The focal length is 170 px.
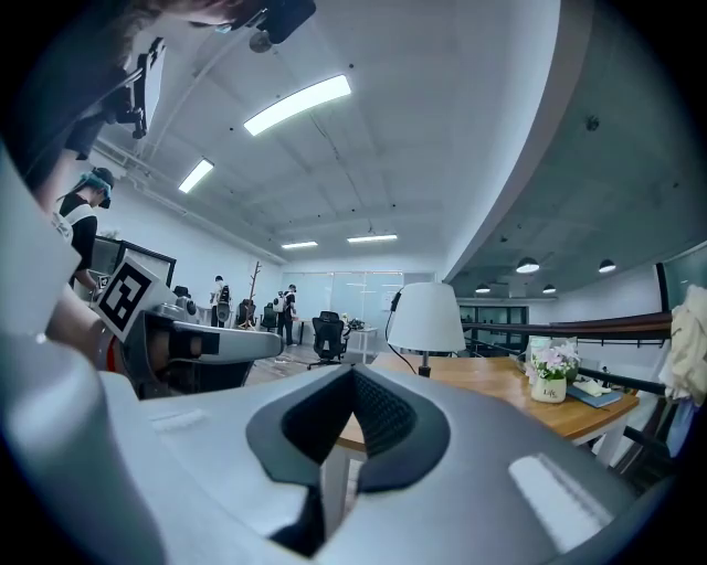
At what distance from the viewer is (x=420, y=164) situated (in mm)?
2474

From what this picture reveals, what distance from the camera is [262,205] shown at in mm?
4002

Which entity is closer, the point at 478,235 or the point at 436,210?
the point at 478,235

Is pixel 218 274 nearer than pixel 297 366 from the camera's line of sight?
No

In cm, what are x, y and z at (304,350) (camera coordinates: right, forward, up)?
(-122.2, 382.9, -168.7)

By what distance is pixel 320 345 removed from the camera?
2535mm

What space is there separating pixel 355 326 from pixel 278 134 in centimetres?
377.5

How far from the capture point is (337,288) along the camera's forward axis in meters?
5.061

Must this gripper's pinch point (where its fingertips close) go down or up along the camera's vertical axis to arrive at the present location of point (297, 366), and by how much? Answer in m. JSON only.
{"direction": "down", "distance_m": 1.431}

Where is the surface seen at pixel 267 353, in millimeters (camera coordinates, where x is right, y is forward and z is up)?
(-79, 136, -66)

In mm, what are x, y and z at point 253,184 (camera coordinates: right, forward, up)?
(-2335, 3210, 2250)

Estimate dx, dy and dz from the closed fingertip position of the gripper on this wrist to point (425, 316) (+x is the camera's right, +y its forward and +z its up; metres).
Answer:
(0.174, 0.262, -0.028)

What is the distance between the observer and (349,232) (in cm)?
495.4

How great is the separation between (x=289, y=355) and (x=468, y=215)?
13.448ft

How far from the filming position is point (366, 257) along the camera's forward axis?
505.9 cm

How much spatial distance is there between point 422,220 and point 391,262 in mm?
1458

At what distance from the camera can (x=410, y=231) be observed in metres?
4.486

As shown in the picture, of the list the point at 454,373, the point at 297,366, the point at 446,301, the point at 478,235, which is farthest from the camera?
the point at 297,366

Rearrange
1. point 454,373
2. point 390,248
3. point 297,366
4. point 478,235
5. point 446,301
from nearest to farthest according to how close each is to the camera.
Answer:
1. point 446,301
2. point 454,373
3. point 478,235
4. point 297,366
5. point 390,248

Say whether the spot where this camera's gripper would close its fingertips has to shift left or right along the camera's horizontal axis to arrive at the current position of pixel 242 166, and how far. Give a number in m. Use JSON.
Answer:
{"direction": "left", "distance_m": 2.274}

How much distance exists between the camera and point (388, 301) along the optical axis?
449.3 cm

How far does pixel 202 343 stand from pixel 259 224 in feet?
19.392

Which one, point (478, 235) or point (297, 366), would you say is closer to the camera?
point (478, 235)

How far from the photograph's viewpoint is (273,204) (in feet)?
13.073

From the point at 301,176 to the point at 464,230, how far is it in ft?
10.672

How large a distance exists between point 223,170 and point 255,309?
3.952 meters

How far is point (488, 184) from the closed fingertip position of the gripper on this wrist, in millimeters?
2163
